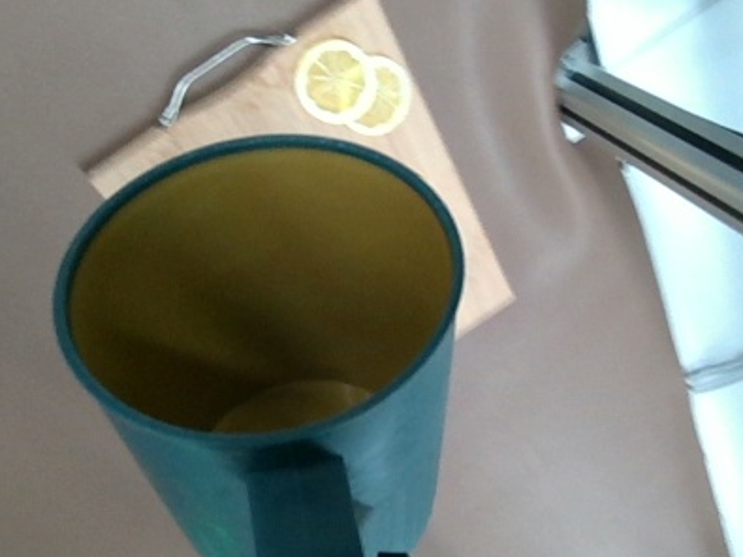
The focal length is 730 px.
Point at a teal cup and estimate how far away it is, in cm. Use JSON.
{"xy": [254, 307], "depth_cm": 19.8}
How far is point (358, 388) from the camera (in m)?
0.223
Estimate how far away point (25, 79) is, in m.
0.472
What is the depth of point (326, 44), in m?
0.513
